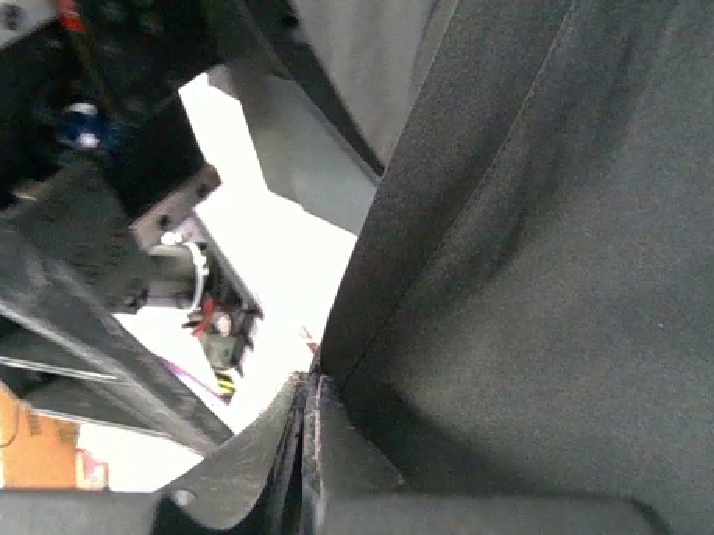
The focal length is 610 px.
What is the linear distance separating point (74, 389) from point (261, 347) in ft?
1.02

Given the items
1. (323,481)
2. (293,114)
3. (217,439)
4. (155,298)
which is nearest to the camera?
(323,481)

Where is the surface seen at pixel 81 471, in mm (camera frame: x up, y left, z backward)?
(-330, 445, -945)

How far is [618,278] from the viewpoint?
204mm

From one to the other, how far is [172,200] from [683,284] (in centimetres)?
17.6

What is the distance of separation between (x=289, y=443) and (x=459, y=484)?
9.1cm

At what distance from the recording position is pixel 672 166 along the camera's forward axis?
209 mm

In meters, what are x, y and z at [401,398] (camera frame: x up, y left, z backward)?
(-0.038, -0.013, -0.173)

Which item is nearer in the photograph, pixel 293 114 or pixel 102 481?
pixel 293 114

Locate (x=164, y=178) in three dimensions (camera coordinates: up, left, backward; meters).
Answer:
(0.031, 0.069, -0.219)

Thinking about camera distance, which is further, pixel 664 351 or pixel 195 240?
pixel 195 240

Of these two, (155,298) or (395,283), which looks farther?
(155,298)

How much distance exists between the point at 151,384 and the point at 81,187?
0.07m

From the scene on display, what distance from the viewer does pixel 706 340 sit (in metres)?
0.20

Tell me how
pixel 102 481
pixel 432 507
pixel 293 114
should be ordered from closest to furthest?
pixel 432 507
pixel 293 114
pixel 102 481

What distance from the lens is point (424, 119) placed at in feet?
0.48

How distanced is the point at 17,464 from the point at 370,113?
3.171 feet

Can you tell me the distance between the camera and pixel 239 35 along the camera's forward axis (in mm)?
189

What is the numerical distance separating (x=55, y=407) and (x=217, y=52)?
122 mm

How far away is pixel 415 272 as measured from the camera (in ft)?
0.56

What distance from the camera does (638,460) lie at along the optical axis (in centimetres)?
18.4

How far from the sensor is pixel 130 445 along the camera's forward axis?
775 millimetres

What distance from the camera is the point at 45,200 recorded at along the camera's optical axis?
16.9 centimetres
